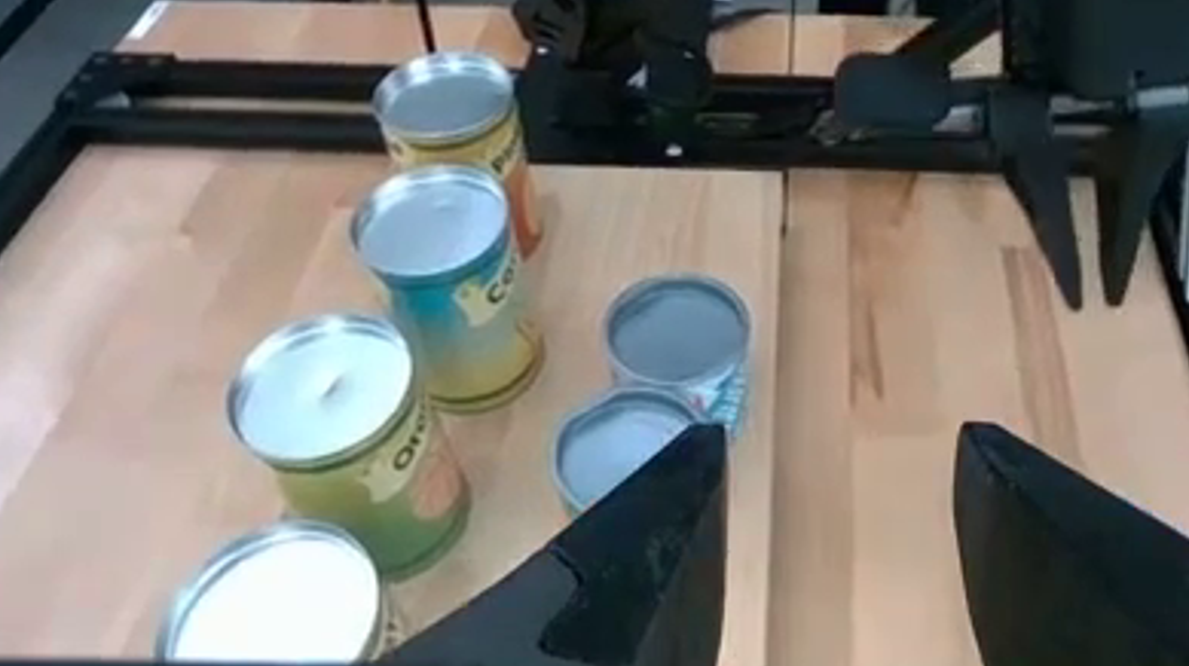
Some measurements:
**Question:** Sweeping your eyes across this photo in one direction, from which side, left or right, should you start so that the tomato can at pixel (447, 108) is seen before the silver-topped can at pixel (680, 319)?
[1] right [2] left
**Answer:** 2

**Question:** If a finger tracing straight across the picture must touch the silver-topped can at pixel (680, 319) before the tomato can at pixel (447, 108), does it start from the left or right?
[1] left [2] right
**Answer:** 2

